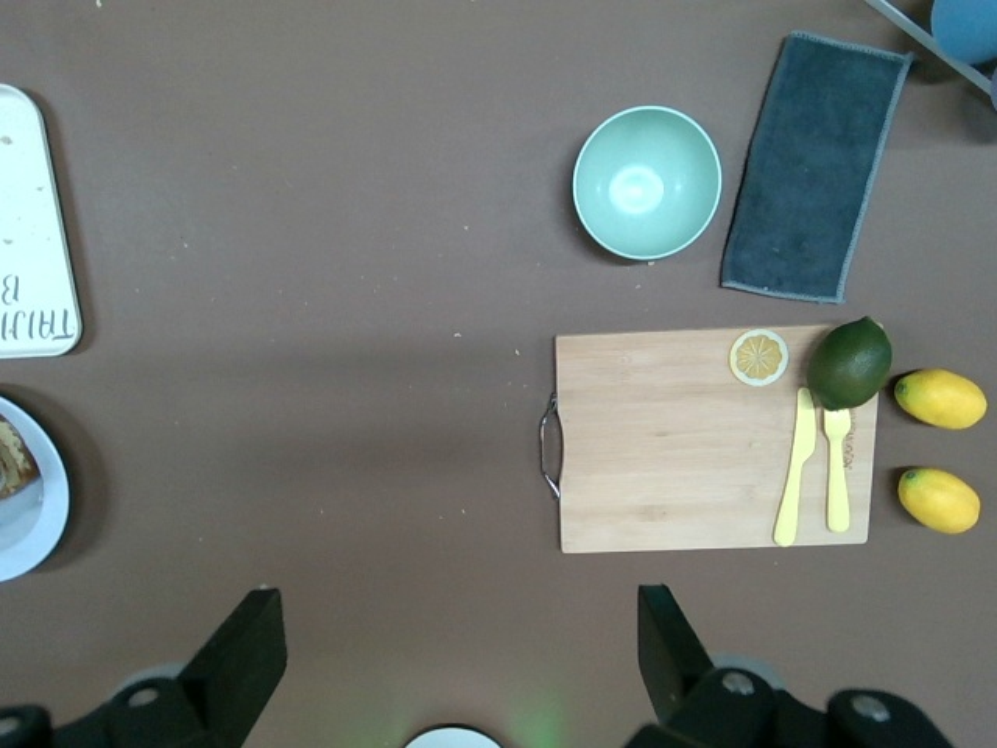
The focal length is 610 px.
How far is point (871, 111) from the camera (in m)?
0.57
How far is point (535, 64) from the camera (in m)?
0.57
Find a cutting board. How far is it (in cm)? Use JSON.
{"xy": [676, 448], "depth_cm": 62.9}
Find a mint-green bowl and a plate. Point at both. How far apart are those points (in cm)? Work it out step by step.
Mint-green bowl: pixel (648, 162), depth ≈ 57.2 cm
Plate: pixel (36, 513), depth ≈ 64.9 cm
Difference across the image ≈ 73.5 cm
Depth difference = 64.9 - 57.2 = 7.7 cm
Straight-line distance = sqrt(difference across the image^2 + depth difference^2) = sqrt(73.5^2 + 7.7^2) = 73.9 cm
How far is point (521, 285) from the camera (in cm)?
60.9
